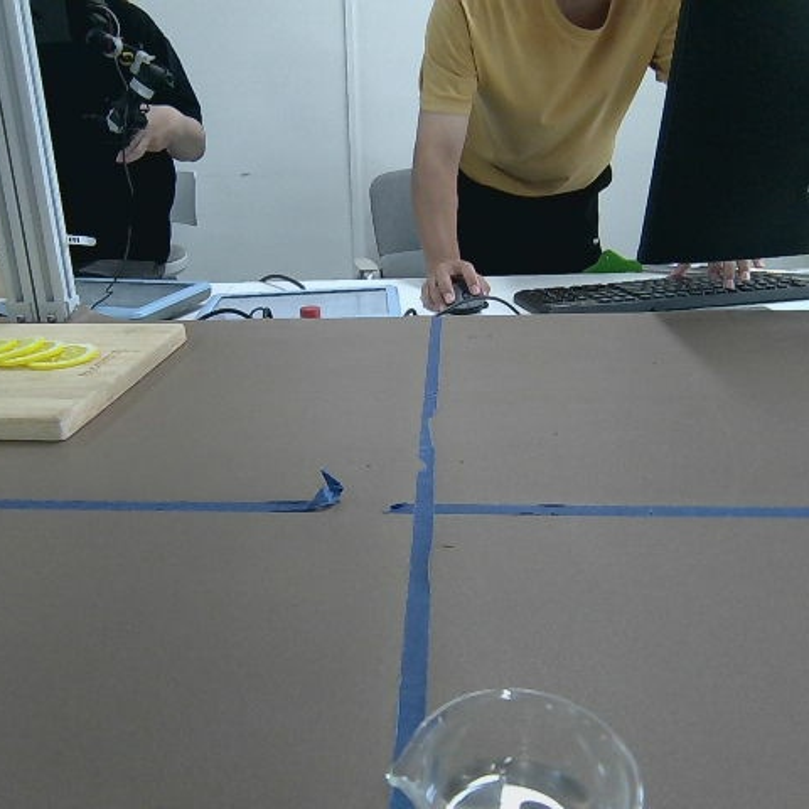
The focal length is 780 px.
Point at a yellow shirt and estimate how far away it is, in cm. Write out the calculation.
Pixel: (545, 88)
Opposite edges: (422, 97), (632, 97)
Apparent size = 632 - 422 = 210 px
True size ≈ 40.6 cm
Distance = focal length · true size / apparent size = 780 · 40.6 / 210 = 150.8 cm
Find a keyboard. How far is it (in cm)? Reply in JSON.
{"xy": [661, 294], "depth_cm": 117.2}
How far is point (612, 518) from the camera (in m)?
0.390
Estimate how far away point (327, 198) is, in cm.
260.0
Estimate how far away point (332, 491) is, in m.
0.423
